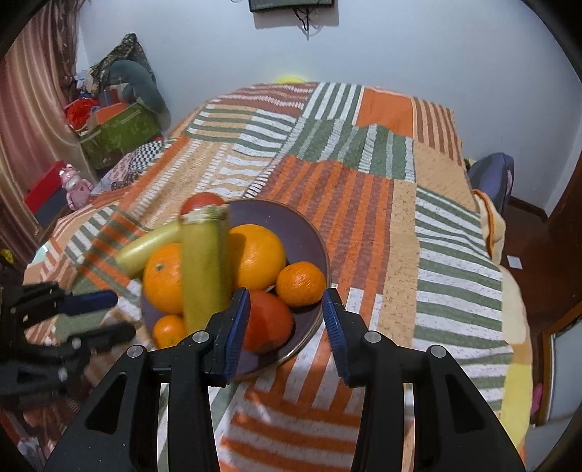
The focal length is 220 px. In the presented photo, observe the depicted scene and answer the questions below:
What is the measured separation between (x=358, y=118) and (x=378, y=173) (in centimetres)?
14.3

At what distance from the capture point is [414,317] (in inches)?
6.46

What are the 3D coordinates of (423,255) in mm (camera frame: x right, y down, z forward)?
(143, 15, 200)

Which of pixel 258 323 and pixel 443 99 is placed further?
pixel 443 99

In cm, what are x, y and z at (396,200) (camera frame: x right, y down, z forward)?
(14.4, -5.2, 26.0)

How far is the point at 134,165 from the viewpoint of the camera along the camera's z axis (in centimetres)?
71.5

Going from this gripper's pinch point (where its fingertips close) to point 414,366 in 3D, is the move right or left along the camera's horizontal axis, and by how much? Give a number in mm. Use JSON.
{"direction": "right", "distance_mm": 45}

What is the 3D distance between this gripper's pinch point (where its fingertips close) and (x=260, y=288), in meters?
0.044

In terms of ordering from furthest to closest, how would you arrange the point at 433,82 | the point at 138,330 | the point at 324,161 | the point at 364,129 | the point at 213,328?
the point at 433,82
the point at 364,129
the point at 324,161
the point at 138,330
the point at 213,328

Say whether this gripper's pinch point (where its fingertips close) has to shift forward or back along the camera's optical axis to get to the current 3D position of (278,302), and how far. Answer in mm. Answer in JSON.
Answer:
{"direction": "forward", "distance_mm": 24}

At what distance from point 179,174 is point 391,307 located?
0.347 metres

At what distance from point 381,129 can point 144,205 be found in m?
0.404

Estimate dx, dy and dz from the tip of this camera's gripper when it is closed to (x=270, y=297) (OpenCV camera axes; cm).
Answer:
(-1.1, 0.3, 2.5)

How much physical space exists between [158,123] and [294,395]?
1765 mm

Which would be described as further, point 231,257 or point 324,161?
point 324,161

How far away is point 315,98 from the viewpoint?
39.5cm

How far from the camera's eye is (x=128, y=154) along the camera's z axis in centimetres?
80.2

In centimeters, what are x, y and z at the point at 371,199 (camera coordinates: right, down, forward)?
(11.1, -5.3, 26.9)

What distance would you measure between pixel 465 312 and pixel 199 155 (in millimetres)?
438

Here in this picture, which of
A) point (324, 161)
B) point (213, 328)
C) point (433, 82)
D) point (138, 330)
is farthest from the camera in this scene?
point (433, 82)

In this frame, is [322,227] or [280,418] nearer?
[280,418]

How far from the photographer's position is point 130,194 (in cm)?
27.7

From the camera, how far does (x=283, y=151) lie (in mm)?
332

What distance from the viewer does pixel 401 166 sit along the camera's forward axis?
293 mm

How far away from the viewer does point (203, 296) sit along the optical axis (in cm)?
13.8

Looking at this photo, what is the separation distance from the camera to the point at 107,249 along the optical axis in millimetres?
254

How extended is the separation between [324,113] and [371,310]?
0.360m
